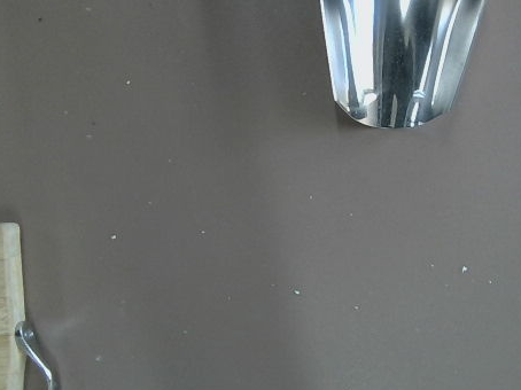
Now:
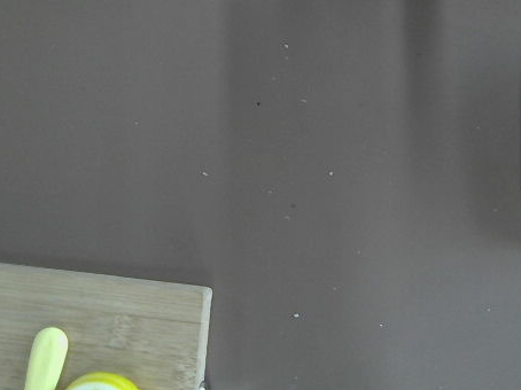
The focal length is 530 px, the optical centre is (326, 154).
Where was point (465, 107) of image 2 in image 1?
out of view
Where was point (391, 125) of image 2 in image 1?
[185, 22]
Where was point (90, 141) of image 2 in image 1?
out of view
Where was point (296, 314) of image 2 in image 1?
[114, 236]
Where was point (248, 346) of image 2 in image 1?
[68, 278]
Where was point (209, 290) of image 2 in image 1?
[13, 225]
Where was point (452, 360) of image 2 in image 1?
[281, 255]
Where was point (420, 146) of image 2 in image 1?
[218, 39]
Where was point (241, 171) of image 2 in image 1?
[32, 95]
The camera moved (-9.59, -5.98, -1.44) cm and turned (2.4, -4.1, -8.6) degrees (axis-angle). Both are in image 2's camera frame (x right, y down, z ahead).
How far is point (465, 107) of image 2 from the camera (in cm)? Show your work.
In image 1: out of view, so can't triangulate
Depth by eye ~ 35.2 cm
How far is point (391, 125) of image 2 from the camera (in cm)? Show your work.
In image 1: (185, 22)
Lens distortion: small
With the camera's turn undone = (185, 22) rotated by (-2.4, 4.1, 8.6) degrees = (245, 31)
Parallax in x = 245 - 391 = -146 px
Pixels from centre = 245 - 326 = -81 px
Depth = (focal length * move right - pixels from centre * move ahead) / parallax = (530 * (-9.59) - (-81) * (-1.44)) / (-146) = (-5082.7 - 116.64) / (-146) = -5199.34 / (-146) = 35.6 cm
